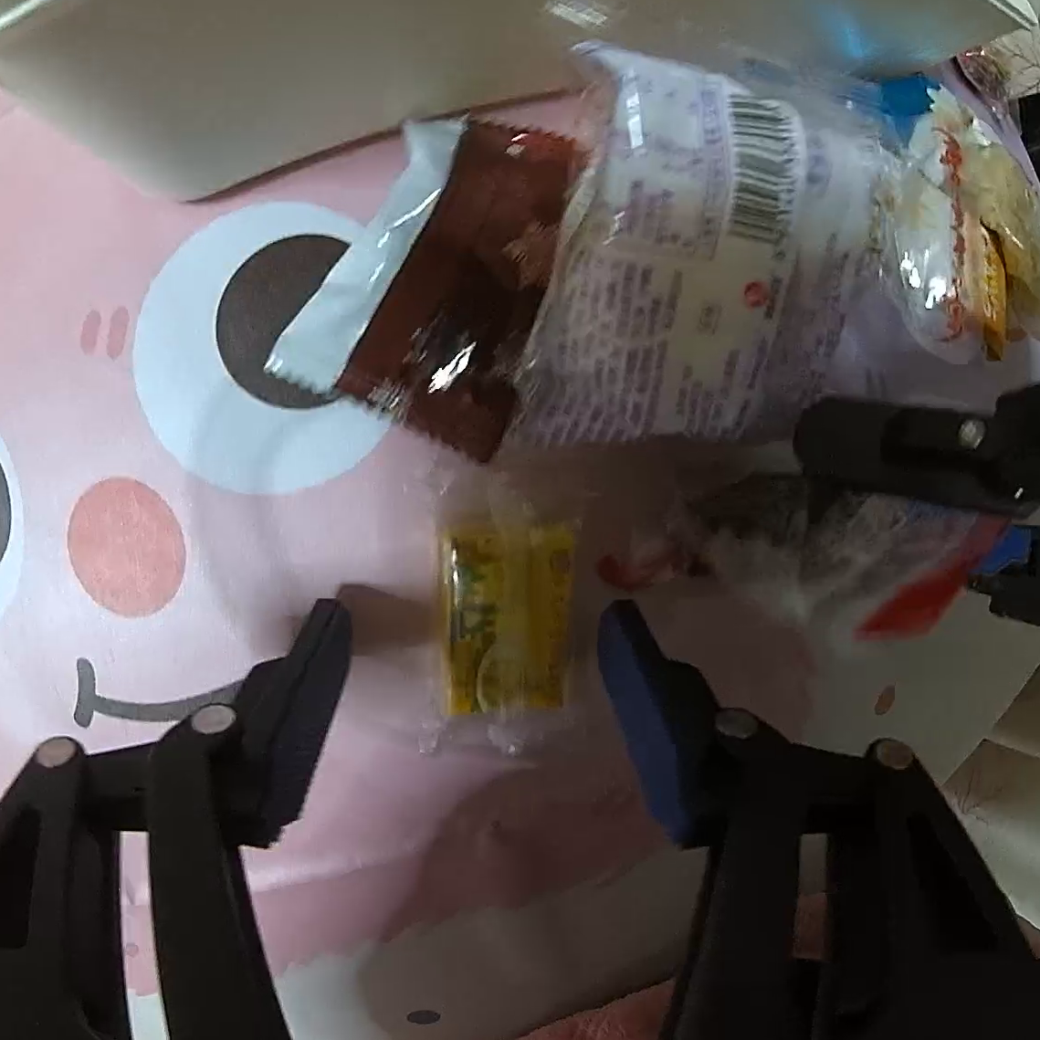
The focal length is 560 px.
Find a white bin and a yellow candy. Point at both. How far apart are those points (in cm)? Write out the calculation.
White bin: pixel (289, 36), depth ≈ 6.6 cm
Yellow candy: pixel (509, 621), depth ≈ 11.3 cm
Offset across the image ≈ 10.7 cm
Depth offset = 11.3 - 6.6 = 4.7 cm
Distance = √(offset across the image² + depth offset²) = √(10.7² + 4.7²) = 11.7 cm
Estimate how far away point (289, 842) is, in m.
0.127
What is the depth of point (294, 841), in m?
0.127
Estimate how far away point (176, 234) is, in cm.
11.5
